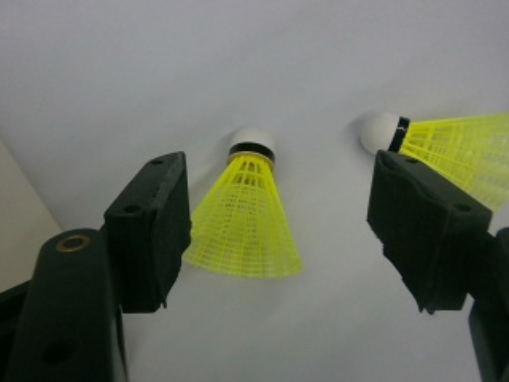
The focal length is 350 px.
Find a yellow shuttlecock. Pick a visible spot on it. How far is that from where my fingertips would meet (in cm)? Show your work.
Where the fingertips would meet: at (287, 197), depth ≈ 11.2 cm
Yellow shuttlecock: at (242, 245), depth ≈ 19.4 cm
Ahead = object depth − fingertip depth = 19.4 − 11.2 = 8.2 cm
Right of the fingertips ≈ -1.8 cm
Down from the fingertips ≈ 2.9 cm
Straight-line distance = √(ahead² + right² + down²) = √(8.2² + (-1.8)² + 2.9²) = 8.9 cm
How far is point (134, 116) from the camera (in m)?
0.21
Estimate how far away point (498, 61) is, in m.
0.25
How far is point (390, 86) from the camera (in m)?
0.23
